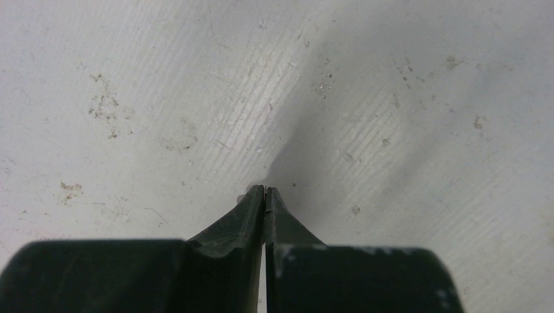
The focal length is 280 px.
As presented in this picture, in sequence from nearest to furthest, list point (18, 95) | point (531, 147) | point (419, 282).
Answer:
point (419, 282) → point (531, 147) → point (18, 95)

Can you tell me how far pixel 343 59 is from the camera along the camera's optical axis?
142mm

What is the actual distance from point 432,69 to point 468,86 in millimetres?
19

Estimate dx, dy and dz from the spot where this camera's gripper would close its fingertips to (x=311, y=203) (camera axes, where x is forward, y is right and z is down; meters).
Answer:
(0.019, 0.026, 0.009)

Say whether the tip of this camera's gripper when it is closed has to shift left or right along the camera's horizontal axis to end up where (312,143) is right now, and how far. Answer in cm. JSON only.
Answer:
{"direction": "right", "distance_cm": 2.6}

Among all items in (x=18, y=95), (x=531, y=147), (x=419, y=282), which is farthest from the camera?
(x=18, y=95)

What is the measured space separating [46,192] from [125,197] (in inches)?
2.33

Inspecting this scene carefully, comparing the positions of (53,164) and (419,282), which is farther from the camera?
(53,164)

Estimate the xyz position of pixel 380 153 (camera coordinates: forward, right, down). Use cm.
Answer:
(15.4, 5.7, -0.4)

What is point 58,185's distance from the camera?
0.188m

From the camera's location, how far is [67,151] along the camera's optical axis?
179 millimetres

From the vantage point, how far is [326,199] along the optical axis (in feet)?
0.545

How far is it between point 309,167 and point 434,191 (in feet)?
0.232

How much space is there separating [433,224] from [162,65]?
17.8 cm

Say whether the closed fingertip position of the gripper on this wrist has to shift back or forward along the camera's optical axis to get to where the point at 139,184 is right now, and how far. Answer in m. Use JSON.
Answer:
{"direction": "forward", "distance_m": 0.030}

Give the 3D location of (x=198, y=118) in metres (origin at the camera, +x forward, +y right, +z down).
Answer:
(0.161, -0.044, -0.024)

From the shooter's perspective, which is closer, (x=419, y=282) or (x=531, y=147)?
(x=419, y=282)

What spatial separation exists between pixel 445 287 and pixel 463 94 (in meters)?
0.140

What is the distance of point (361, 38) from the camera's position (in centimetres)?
13.8

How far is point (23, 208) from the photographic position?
0.652ft

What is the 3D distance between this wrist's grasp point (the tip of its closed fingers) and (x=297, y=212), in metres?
0.032

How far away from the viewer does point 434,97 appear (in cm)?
14.2

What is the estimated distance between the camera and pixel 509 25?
0.128m

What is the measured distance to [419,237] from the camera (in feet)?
0.544

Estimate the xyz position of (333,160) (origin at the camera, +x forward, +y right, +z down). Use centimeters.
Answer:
(15.8, 3.2, 0.0)

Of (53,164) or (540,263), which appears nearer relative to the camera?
(540,263)

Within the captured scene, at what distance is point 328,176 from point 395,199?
4.0 cm
